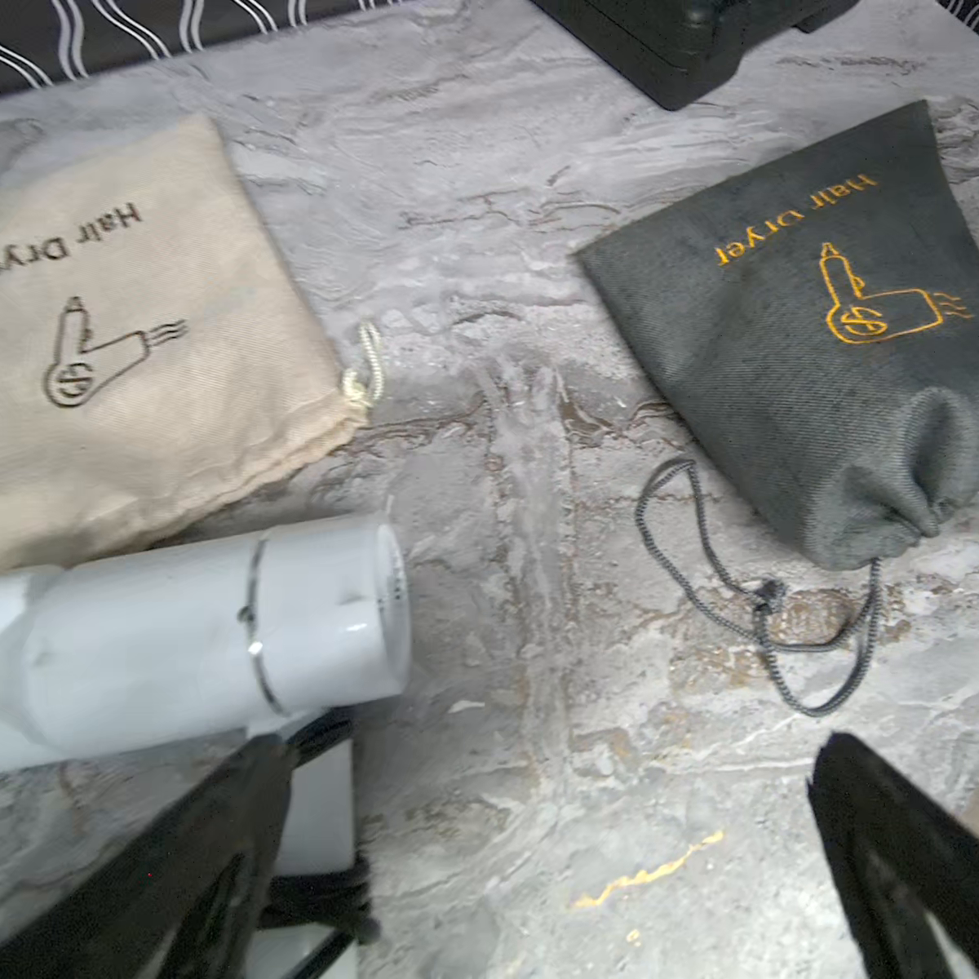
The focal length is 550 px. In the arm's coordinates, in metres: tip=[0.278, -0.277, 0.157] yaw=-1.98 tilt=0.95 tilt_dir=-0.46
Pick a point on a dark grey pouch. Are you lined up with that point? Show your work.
Dark grey pouch: pixel (806, 303)
Spot straight below the gripper: (532, 772)
Offset right in the image ≈ 0.123 m
Offset up in the image ≈ 0.180 m
Image right, in the arm's axes = (cos(yaw), sin(yaw)) = (cos(-1.98), sin(-1.98)) = (-0.398, -0.917)
Image up, in the arm's axes = (-sin(yaw), cos(yaw)) = (0.917, -0.398)
Move = offset right * image right + offset up * image up = 0.123 * (-0.398, -0.917) + 0.180 * (0.917, -0.398) = (0.116, -0.184) m
Target = tip + move = (0.278, -0.277) + (0.116, -0.184) = (0.394, -0.461) m
Length of the move = sqrt(0.116^2 + (-0.184)^2) = 0.218 m
Lined up (within 0.02 m)? 0.218 >= 0.02, so no
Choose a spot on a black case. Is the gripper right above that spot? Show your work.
Black case: pixel (675, 46)
Spot straight below the gripper: (532, 772)
Offset right in the image ≈ 0.086 m
Offset up in the image ≈ 0.399 m
Image right, in the arm's axes = (cos(yaw), sin(yaw)) = (cos(-1.98), sin(-1.98)) = (-0.398, -0.917)
Image up, in the arm's axes = (-sin(yaw), cos(yaw)) = (0.917, -0.398)
Move = offset right * image right + offset up * image up = 0.086 * (-0.398, -0.917) + 0.399 * (0.917, -0.398) = (0.332, -0.238) m
Target = tip + move = (0.278, -0.277) + (0.332, -0.238) = (0.610, -0.515) m
Length of the move = sqrt(0.332^2 + (-0.238)^2) = 0.408 m
Lined up (within 0.02 m)? 0.408 >= 0.02, so no
